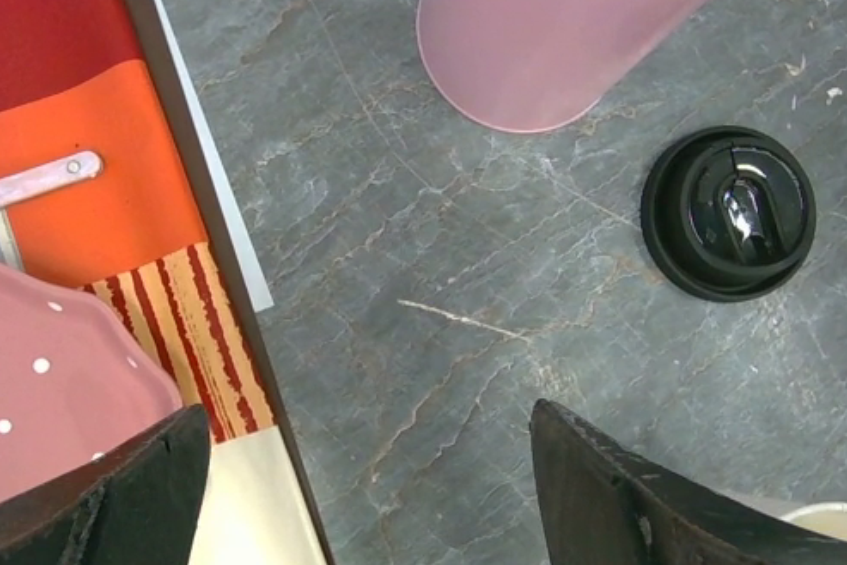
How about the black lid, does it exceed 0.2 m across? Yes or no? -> no
